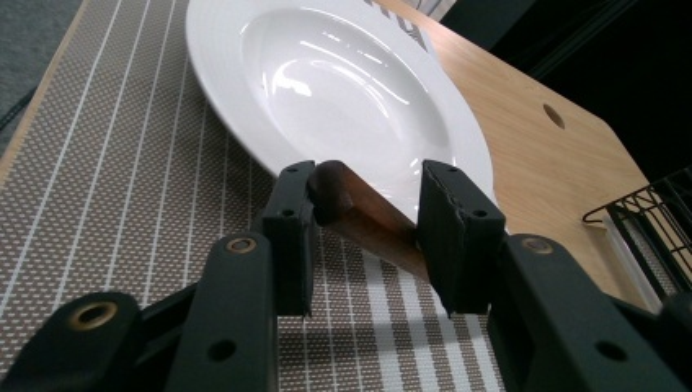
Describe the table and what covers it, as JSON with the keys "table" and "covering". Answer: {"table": "light wood", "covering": "woven grey-brown placemat with white stripes"}
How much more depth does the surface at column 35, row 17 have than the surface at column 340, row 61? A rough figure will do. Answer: 25 inches farther.
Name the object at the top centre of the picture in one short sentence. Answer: It is a white plate with a wide rim.
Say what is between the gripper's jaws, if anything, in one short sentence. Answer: A dark brown, wooden-looking piece with a rounded end is between the jaws.
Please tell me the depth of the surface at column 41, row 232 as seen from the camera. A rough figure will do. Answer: Approximately 5 inches.
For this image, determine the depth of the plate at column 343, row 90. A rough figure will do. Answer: It's 10 inches away.
